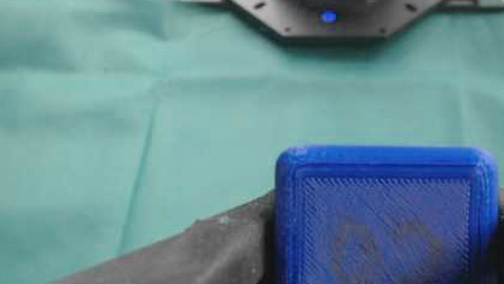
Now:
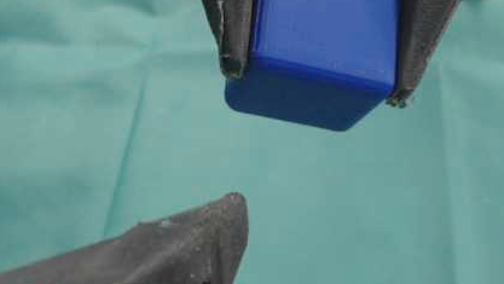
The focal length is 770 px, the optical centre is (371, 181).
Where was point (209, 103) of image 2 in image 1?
[222, 131]
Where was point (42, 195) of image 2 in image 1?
[50, 233]
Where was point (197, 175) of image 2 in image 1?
[209, 210]
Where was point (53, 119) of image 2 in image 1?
[61, 151]
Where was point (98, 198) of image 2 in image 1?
[107, 236]
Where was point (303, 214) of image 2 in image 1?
hidden
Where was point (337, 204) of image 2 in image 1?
hidden
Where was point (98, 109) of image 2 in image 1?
[107, 140]
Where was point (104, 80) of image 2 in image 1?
[113, 109]
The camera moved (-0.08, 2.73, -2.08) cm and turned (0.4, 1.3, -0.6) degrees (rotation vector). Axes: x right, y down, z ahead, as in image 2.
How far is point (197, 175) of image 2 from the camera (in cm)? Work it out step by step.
In image 1: (209, 210)
Lens distortion: small
With the camera's turn undone = (209, 210) rotated by (-0.4, -1.3, 0.6) degrees = (190, 214)
Parallax in y = 214 - 175 = 39 px
Pixels from centre = 214 - 181 = 33 px
Depth = (focal length × move down - pixels from centre × move ahead) / parallax = (770 × 2.73 - 33 × (-2.08)) / 39 = (2102.1 - (-68.64)) / 39 = 2170.74 / 39 = 55.7 cm
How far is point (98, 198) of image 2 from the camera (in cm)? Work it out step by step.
In image 1: (107, 236)
Lens distortion: small
With the camera's turn undone = (107, 236) rotated by (-0.4, -1.3, 0.6) degrees = (87, 239)
Parallax in y = 239 - 198 = 41 px
Pixels from centre = 239 - 181 = 58 px
Depth = (focal length × move down - pixels from centre × move ahead) / parallax = (770 × 2.73 - 58 × (-2.08)) / 41 = (2102.1 - (-120.64)) / 41 = 2222.74 / 41 = 54.2 cm
